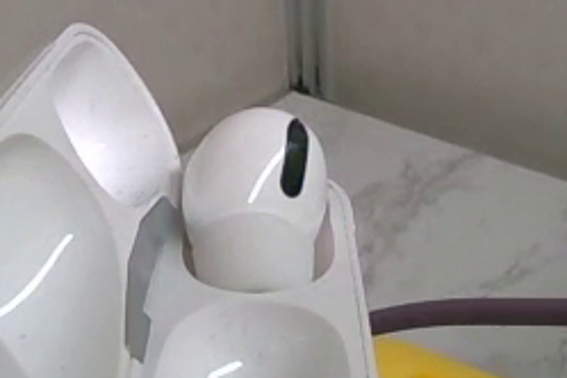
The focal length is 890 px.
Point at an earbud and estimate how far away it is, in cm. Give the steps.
Pixel: (256, 183)
Opposite edges: (183, 200), (324, 200)
Size in pixels = 324 - 183 = 141 px
True size: about 1.5 cm
Depth = focal length * true size / size in pixels = 890 * 1.5 / 141 = 9.5 cm
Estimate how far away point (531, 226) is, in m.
0.74
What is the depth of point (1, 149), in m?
0.07
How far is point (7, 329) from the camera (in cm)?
6.1
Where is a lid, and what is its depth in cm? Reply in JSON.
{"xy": [44, 240], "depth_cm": 7.1}
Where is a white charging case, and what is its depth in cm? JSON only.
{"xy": [33, 331], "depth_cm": 6.4}
